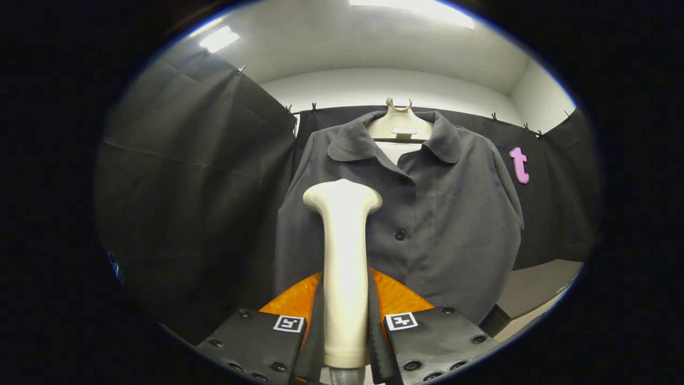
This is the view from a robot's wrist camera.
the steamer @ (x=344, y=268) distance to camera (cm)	11.2
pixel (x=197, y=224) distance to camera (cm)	51.4
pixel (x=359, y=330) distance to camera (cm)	7.5
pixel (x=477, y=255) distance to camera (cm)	21.7
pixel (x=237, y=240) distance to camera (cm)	75.9
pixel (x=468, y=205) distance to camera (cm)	25.0
